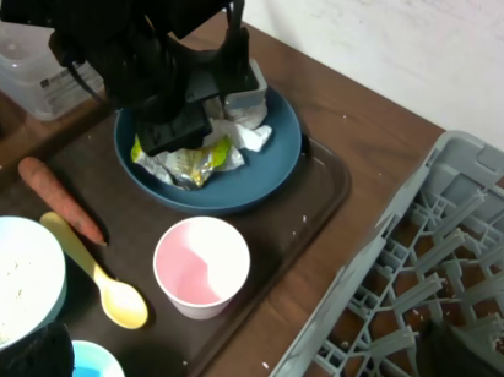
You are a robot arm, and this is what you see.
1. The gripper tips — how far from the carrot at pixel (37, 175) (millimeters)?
381 millimeters
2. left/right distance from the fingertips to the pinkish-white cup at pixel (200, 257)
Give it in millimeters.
35 millimeters left
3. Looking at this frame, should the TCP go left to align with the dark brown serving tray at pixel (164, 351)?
Yes
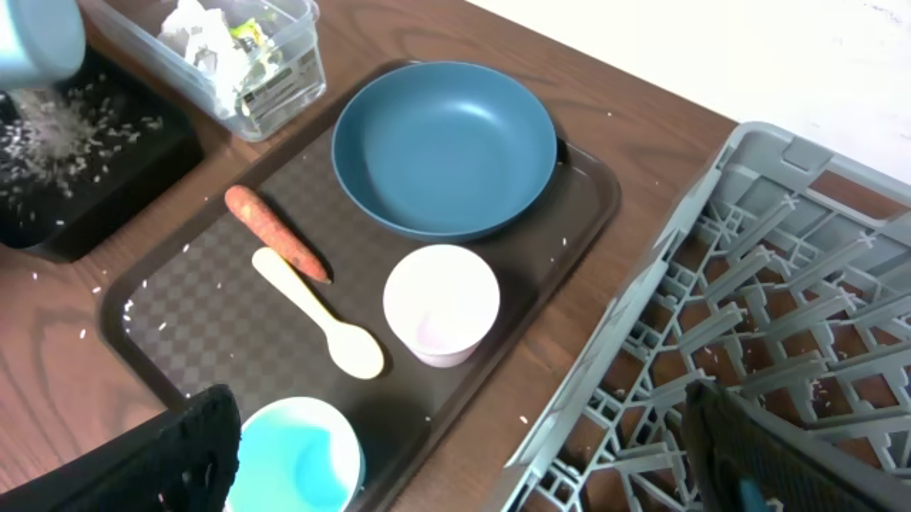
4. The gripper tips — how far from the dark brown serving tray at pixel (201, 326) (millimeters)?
357 millimeters
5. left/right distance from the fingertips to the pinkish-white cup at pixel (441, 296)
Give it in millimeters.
7 millimeters left
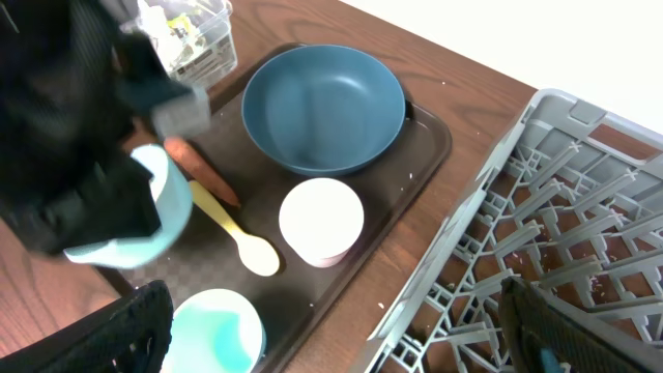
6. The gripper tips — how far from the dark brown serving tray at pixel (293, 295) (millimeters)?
273 millimeters
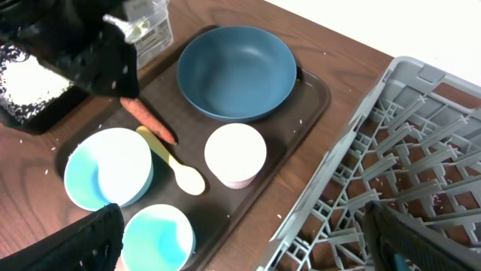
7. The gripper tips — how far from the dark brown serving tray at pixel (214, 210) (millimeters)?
270 millimeters
